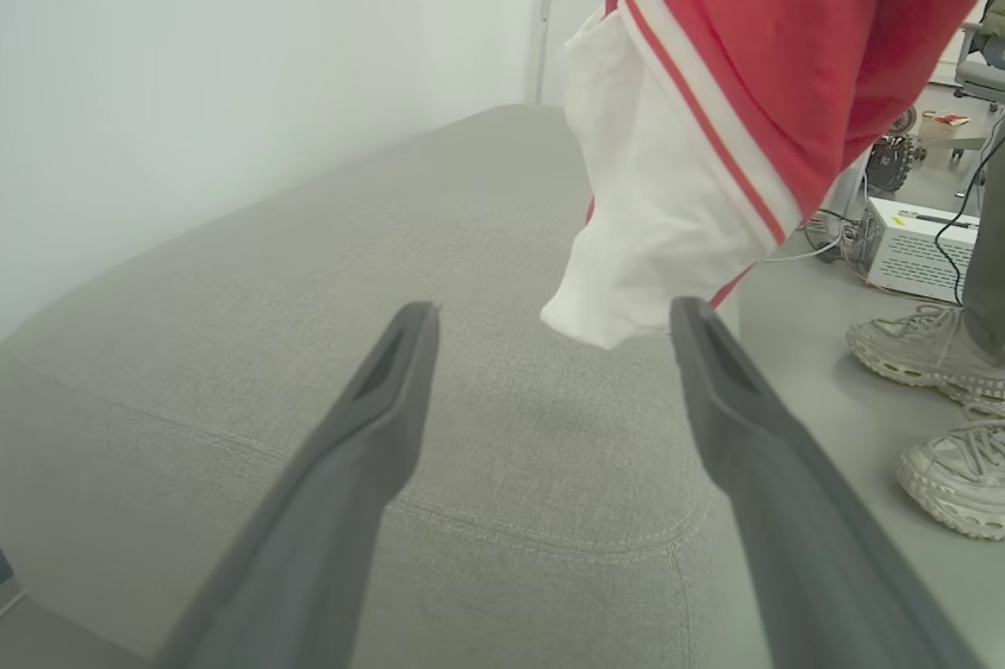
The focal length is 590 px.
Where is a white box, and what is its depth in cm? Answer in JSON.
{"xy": [905, 267], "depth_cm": 128.0}
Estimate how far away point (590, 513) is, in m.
0.325
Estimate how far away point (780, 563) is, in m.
0.068
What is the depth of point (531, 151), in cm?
80.3
